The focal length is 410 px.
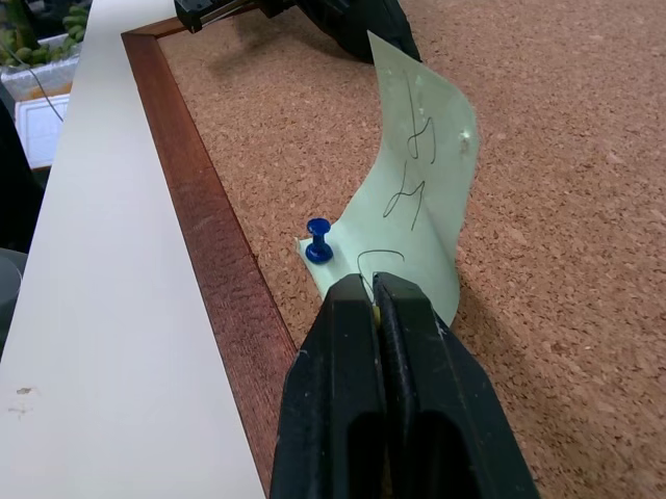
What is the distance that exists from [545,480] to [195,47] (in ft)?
0.789

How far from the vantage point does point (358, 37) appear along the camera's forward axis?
7.10 inches

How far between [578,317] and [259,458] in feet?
0.270

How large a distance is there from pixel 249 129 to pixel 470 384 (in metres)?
0.135

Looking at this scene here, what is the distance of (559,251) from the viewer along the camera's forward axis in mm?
112

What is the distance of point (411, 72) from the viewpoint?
91 millimetres

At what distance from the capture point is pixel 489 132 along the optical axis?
0.484 ft

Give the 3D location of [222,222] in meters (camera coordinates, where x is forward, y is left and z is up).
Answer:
(0.133, 0.034, 0.008)

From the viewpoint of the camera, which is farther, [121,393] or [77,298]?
[77,298]

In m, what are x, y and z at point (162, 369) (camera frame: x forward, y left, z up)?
(0.115, 0.046, -0.034)

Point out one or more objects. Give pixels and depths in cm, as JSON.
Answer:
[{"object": "small blue pushpin", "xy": [319, 240], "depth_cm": 11.4}, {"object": "pale green square paper note", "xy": [423, 197], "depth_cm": 10.2}]

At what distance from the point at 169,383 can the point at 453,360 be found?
0.080m

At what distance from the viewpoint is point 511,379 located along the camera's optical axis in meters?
0.093

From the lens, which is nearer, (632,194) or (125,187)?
(632,194)

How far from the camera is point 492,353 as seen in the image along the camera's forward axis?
0.318ft

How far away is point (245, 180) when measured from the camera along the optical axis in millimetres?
147

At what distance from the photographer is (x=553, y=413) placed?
0.087 m

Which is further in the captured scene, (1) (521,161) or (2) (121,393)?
(1) (521,161)
